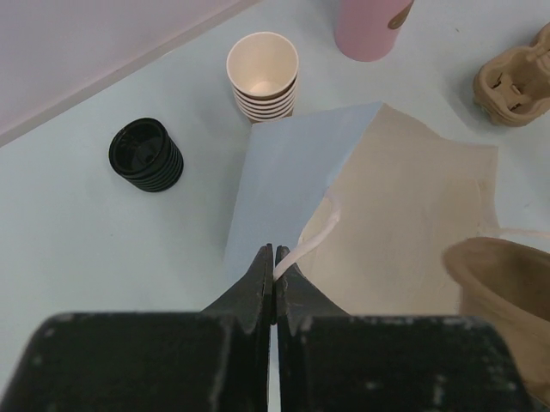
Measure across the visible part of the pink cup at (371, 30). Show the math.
Real size ≈ 10.1 cm
Opposite edges: (335, 30), (399, 30)
Size in the image = 399 - 335 = 64 px
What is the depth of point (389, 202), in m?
0.488
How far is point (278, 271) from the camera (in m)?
0.107
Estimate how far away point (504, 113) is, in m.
0.478
